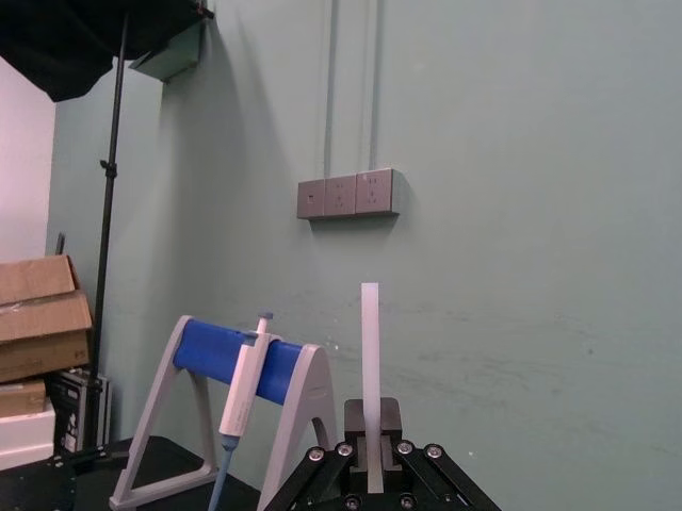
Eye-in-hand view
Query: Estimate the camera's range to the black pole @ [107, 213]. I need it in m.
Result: about 1.086 metres
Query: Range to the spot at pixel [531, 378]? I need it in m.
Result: about 0.670 metres
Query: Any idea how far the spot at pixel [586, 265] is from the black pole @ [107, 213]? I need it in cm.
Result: about 109.4 centimetres
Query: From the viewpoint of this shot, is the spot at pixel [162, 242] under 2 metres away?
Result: yes
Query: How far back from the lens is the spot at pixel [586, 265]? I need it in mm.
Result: about 634 millimetres
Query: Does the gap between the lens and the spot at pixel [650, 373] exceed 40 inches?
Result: no
